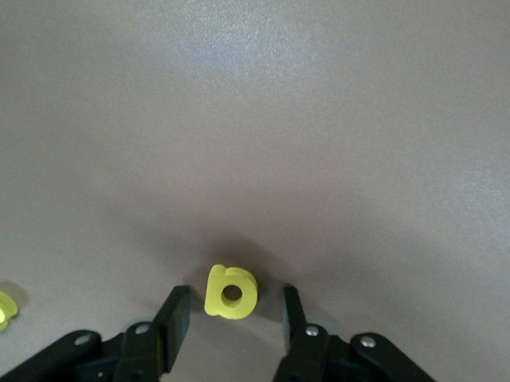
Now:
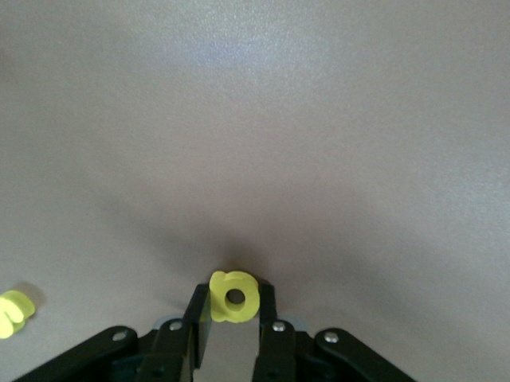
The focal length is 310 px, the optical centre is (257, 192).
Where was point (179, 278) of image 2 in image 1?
[168, 280]
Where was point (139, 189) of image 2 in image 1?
[130, 187]
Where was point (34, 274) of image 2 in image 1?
[20, 273]
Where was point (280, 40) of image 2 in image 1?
[275, 42]
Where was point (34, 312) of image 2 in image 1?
[17, 312]
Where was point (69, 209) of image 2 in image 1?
[58, 207]
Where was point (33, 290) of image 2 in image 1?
[17, 290]
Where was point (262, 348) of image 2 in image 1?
on the gripper
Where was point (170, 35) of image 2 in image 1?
[165, 34]
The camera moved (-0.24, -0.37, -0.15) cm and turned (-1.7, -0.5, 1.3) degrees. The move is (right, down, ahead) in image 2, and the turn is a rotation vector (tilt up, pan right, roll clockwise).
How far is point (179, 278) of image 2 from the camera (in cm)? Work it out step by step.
Match in image 1: (168, 280)
Lens distortion: small
Corrected for the turn = (168, 280) rotated by (1.7, 0.5, -1.3) degrees = (174, 272)
Shift in y = 272 - 278 = -6 px, too small to triangulate
Depth by eye ≈ 16.0 cm
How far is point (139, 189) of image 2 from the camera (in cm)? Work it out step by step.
Match in image 1: (130, 187)
Lens distortion: small
Corrected for the turn = (130, 187) rotated by (1.7, 0.5, -1.3) degrees = (133, 181)
Shift in y = 181 - 189 = -8 px, too small to triangulate
Depth by eye ≈ 15.3 cm
